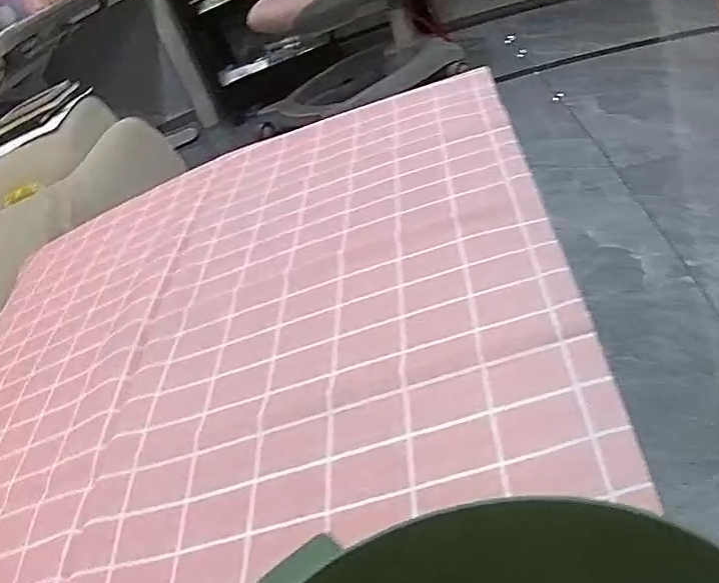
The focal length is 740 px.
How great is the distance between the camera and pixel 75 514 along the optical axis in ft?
1.513

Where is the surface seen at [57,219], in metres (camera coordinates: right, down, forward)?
(-0.503, -0.136, 1.182)

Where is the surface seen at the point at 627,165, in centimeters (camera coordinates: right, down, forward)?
(51.8, -26.5, 141.7)

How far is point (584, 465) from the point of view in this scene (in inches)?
13.18

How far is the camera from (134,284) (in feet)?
2.372

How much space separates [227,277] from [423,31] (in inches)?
73.48

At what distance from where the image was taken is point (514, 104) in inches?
74.20

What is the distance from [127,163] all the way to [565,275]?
118.2cm

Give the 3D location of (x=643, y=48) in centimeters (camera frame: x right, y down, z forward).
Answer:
(76.5, -72.1, 195.2)

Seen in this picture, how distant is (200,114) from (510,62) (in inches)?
45.94

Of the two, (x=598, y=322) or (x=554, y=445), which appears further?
(x=598, y=322)

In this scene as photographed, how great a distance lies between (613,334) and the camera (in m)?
1.029

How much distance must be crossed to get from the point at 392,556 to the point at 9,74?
6.540 feet

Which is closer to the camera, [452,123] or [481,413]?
[481,413]

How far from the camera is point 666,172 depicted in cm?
134.4

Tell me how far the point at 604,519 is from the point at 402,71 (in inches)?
79.26

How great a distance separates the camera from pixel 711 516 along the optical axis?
0.727 metres

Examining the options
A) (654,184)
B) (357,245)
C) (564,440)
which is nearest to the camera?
(564,440)

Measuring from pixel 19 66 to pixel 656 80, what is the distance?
1.666 meters

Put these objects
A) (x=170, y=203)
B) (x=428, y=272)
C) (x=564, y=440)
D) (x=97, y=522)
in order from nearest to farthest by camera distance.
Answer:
(x=564, y=440)
(x=97, y=522)
(x=428, y=272)
(x=170, y=203)

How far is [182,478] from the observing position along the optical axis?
1.464ft

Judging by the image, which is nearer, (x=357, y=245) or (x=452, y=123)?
(x=357, y=245)

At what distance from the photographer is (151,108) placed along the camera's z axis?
274.9 centimetres
